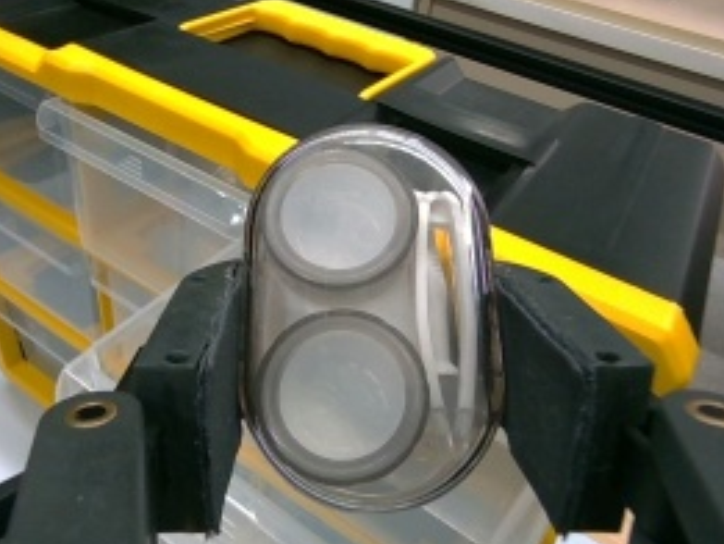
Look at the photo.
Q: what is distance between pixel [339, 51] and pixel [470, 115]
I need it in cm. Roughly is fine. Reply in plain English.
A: Between pixel [339, 51] and pixel [470, 115], the distance is 9 cm.
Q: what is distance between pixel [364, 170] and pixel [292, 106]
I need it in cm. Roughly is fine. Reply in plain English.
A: Between pixel [364, 170] and pixel [292, 106], the distance is 15 cm.
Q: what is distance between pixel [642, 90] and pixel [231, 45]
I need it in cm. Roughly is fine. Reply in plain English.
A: Between pixel [642, 90] and pixel [231, 45], the distance is 82 cm.
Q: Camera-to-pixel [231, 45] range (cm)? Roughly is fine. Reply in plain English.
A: Pixel [231, 45] has a depth from the camera of 31 cm.
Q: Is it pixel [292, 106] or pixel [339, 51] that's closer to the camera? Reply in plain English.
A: In the comparison between pixel [292, 106] and pixel [339, 51], the closer to the camera is pixel [292, 106].
